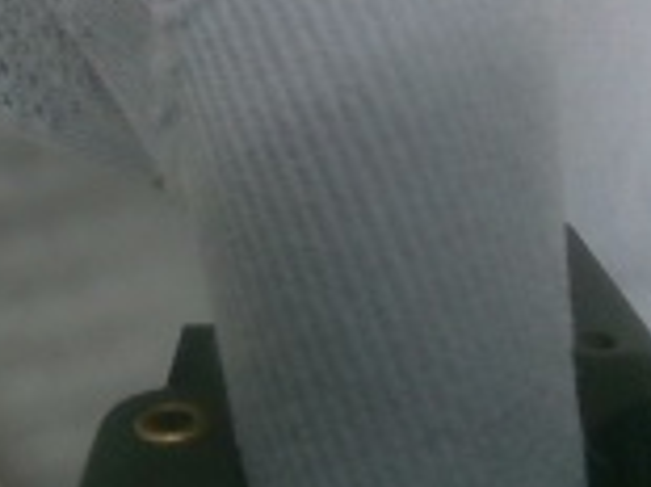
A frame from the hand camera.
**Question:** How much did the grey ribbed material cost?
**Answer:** The photo can't tell us what the grey ribbed material cost.

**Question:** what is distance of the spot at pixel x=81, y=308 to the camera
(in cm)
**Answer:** 20.7 centimetres.

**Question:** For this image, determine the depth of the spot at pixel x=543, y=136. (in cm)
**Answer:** I'd say 7.1 centimetres.

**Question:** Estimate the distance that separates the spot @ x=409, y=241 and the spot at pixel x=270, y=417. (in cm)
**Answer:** Looks like 1.7 centimetres.

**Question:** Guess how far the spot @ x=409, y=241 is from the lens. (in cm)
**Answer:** 6.7 centimetres from the camera.

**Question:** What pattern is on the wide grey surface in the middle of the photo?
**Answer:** fine, roughly parallel ridges

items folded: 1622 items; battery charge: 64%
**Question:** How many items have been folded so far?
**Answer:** So far, 1622 items have been folded.

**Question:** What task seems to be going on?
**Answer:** possibly handling fabric

